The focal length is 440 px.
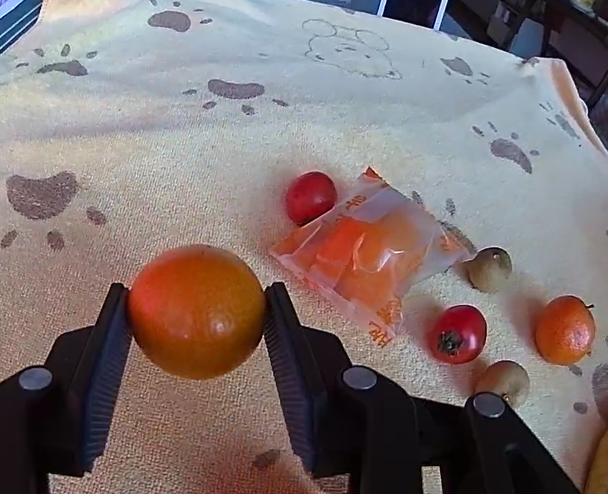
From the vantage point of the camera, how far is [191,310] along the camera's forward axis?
9.8cm

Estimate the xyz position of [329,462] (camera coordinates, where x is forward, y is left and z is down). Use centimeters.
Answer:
(7.2, -0.6, 3.8)

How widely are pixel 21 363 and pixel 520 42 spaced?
11.741 ft

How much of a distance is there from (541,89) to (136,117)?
0.483m

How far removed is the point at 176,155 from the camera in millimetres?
248

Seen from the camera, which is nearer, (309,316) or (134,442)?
(134,442)

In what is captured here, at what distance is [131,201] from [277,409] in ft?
0.433

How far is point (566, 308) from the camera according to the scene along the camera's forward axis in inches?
8.55

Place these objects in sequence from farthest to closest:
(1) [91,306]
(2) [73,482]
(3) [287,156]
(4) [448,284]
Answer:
(3) [287,156] > (4) [448,284] > (1) [91,306] > (2) [73,482]

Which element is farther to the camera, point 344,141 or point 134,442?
point 344,141

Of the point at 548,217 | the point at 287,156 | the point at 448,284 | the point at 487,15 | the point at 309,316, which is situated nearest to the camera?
the point at 309,316

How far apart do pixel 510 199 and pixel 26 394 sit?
330 mm

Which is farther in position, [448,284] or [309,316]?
[448,284]

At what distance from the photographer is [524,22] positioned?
2.712 m

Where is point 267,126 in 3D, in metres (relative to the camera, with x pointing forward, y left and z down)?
(0.280, 0.023, -0.078)

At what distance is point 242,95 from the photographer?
0.304 meters

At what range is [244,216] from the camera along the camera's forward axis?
0.236 m

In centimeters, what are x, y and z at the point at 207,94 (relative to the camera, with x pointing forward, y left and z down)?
(29.4, 6.7, -10.8)

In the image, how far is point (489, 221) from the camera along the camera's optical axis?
292 mm

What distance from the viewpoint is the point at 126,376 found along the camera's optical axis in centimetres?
16.5

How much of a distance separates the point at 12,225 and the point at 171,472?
0.146 m

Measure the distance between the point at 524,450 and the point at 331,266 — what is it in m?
0.134

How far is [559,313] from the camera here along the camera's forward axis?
218 millimetres
